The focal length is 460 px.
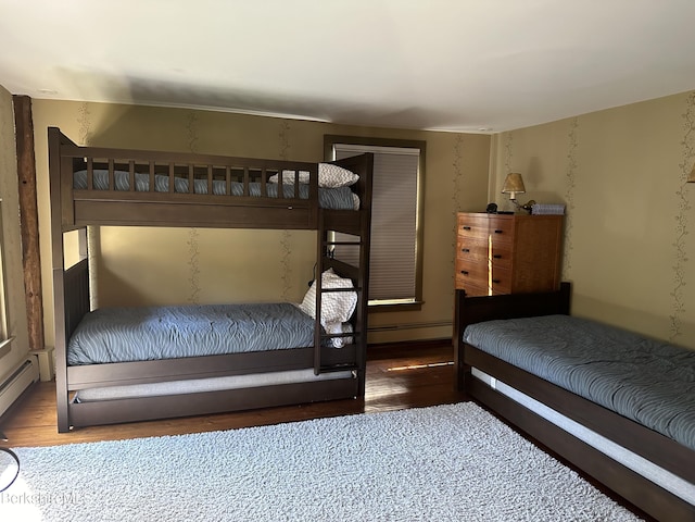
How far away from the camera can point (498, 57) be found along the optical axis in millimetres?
2521

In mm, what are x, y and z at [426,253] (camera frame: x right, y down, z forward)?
(847, -76, 5004)

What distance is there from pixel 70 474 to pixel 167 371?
0.80m

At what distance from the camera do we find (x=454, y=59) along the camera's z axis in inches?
101

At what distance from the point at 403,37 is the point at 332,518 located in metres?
2.33

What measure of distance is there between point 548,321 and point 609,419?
1.37m

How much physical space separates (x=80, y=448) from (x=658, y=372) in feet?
11.1

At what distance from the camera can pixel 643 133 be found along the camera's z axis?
135 inches

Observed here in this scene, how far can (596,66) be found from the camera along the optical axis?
105 inches

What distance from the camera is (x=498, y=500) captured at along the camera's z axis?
2.36m

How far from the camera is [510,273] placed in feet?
13.0

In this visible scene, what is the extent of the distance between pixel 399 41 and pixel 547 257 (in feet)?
8.38

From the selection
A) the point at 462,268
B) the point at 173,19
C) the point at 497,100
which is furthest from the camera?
the point at 462,268

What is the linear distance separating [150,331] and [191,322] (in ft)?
1.07

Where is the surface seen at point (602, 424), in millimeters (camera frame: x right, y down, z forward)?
(1350, 866, 2465)

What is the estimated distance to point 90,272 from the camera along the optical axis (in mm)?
4000

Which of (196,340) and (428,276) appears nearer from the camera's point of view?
(196,340)

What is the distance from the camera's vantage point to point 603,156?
376 centimetres

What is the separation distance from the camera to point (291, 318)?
3564 millimetres

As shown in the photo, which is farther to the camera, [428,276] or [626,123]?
[428,276]

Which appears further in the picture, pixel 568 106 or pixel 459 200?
pixel 459 200

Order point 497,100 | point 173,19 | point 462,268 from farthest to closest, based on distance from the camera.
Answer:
point 462,268, point 497,100, point 173,19

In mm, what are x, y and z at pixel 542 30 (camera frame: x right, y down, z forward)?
(903, -1064, 2154)
